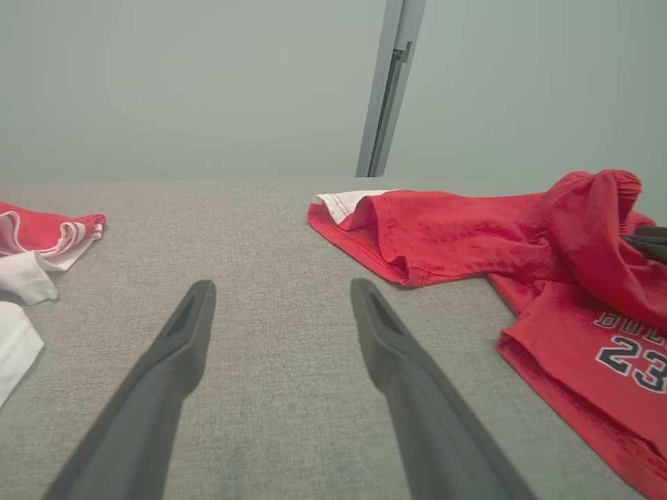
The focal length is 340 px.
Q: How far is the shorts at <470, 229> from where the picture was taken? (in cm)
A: roughly 29cm
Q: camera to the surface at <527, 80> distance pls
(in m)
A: roughly 0.74m
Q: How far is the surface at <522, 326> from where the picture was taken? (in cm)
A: roughly 22cm
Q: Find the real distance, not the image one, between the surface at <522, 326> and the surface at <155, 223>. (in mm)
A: roughly 288mm
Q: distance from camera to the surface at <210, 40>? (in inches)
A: roughly 21in
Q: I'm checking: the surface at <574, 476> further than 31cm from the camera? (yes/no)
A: no
